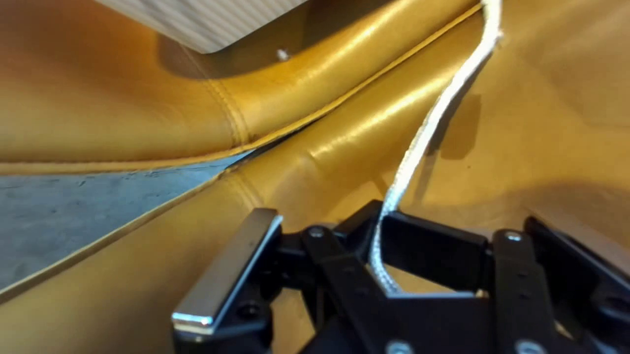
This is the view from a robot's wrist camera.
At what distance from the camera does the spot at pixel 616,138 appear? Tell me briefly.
Measured from the camera, the spot at pixel 616,138 is 8.7 in away.
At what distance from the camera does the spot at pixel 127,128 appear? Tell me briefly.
Measured from the camera, the spot at pixel 127,128 is 7.0 in away.
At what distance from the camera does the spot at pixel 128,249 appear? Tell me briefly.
Measured from the camera, the spot at pixel 128,249 is 7.4 in away.
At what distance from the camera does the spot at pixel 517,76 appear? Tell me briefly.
Measured from the camera, the spot at pixel 517,76 is 9.0 in away.
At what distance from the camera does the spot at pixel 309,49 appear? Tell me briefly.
Measured from the camera, the spot at pixel 309,49 is 9.9 in away.
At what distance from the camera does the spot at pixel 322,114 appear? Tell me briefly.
Measured from the camera, the spot at pixel 322,114 is 10.2 in away.
